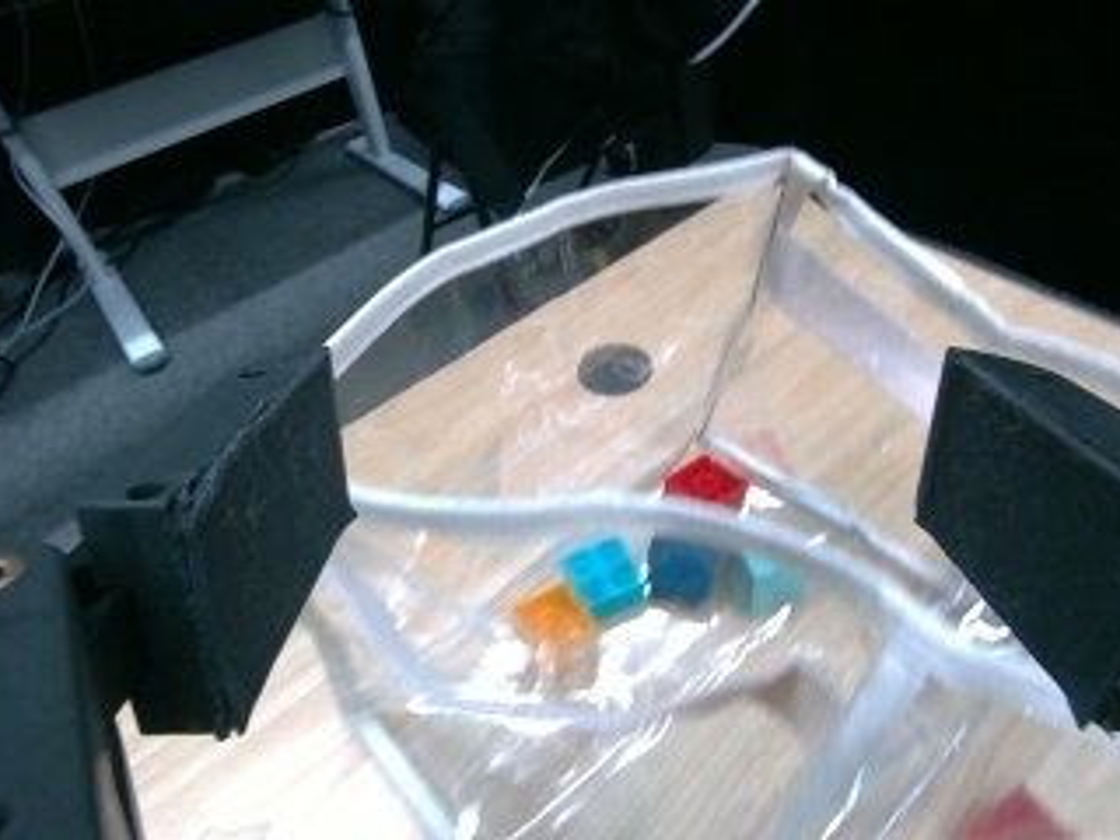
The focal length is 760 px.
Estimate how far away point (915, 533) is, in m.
0.394
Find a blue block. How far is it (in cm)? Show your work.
Pixel: (600, 568)
Edge pixels: (579, 592), (635, 564)
Size in the image = sqrt((635 - 579)^2 + (592 - 564)^2) = 63 px
Actual size ≈ 3.1 cm
Depth = focal length * actual size / size in the image = 760 * 3.1 / 63 = 37.4 cm
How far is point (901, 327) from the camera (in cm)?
30.0
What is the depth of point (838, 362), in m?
0.485
